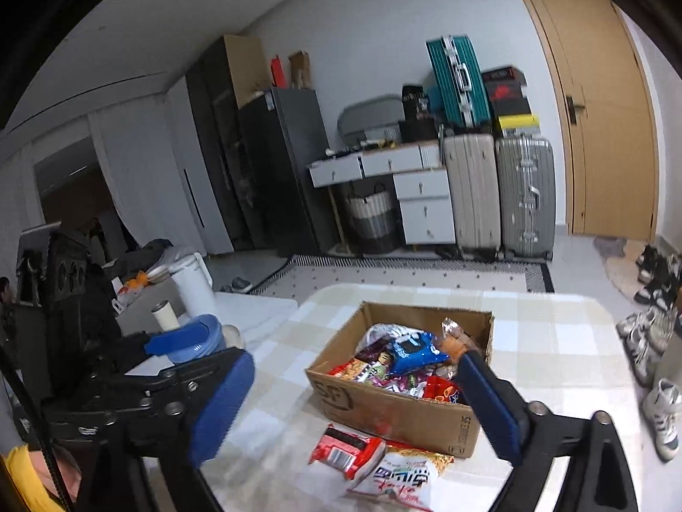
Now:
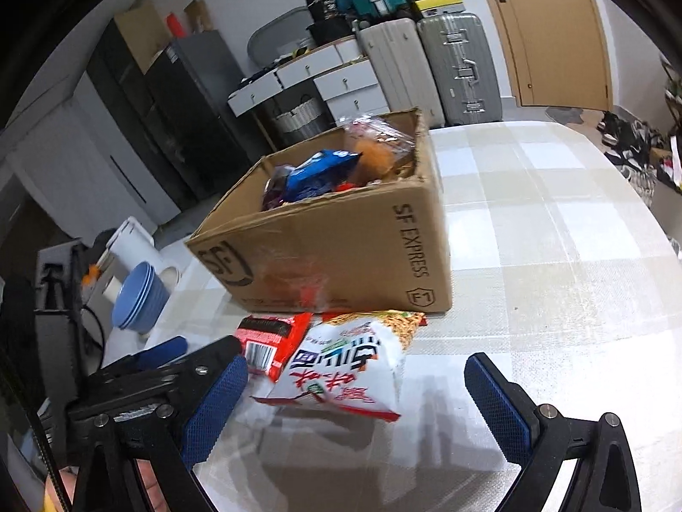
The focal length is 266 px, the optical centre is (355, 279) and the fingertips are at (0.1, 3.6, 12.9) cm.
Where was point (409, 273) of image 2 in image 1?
[455, 439]
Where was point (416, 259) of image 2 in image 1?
[462, 436]
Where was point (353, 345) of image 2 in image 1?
[414, 472]
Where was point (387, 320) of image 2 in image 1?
[434, 460]
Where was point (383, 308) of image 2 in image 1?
[432, 451]
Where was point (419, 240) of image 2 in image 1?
[467, 430]
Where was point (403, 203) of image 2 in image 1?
[467, 416]
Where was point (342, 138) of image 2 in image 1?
[430, 320]
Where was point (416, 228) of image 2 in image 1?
[469, 426]
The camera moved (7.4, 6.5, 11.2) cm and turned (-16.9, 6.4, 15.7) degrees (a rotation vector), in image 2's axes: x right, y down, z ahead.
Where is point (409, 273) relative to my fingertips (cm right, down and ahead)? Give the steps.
Match in image 1: (455, 439)
Lens distortion: too large to triangulate
Depth by eye ≈ 15.5 cm
Right of the camera = (x - centre x) · depth / focal length = (409 - 355) · 15.5 / 266 = 3.1 cm
Down from the camera = (y - centre y) · depth / focal length = (273 - 279) · 15.5 / 266 = -0.3 cm
Offset = (right, down, depth) - fingertips = (3.1, -0.3, 15.5) - (0.1, 3.6, 12.9) = (3.0, -3.9, 2.6) cm
Between the fingers? no
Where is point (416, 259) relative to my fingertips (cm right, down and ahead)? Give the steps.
Match in image 1: (462, 436)
Lens distortion: too large to triangulate
Depth by eye ≈ 14.4 cm
Right of the camera = (x - centre x) · depth / focal length = (416 - 355) · 14.4 / 266 = 3.3 cm
Down from the camera = (y - centre y) · depth / focal length = (259 - 279) · 14.4 / 266 = -1.1 cm
Offset = (right, down, depth) - fingertips = (3.3, -1.1, 14.4) - (0.1, 3.6, 12.9) = (3.2, -4.7, 1.5) cm
Between the fingers? no
